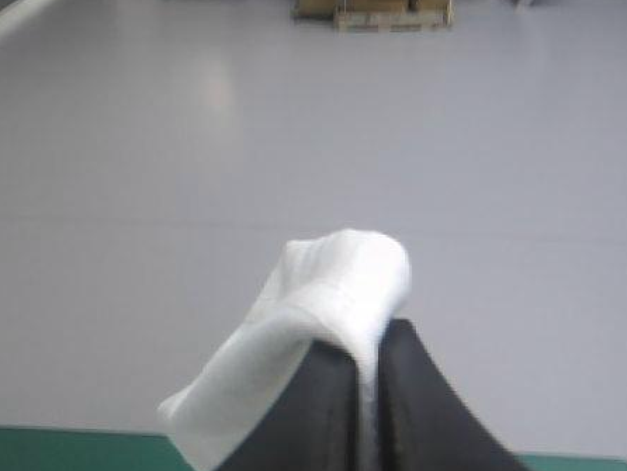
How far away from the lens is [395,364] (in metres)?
0.101

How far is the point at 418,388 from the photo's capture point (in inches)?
3.70

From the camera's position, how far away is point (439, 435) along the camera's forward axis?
8.3 centimetres

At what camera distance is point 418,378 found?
0.097m

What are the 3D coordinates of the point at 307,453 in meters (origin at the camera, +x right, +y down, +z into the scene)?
(-0.001, 0.024, 0.080)

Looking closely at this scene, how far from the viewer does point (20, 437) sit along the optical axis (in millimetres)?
737

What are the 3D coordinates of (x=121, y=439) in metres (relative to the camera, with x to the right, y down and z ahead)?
(-0.192, 0.204, 0.735)

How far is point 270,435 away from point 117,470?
26.56 inches

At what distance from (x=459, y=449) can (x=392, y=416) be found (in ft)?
0.035

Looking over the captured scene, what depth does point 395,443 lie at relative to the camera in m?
0.083

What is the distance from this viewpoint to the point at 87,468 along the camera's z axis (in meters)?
0.706

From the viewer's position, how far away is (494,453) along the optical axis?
77mm

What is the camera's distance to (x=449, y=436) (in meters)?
0.083

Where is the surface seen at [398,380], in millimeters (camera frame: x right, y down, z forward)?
(12, 20, 96)
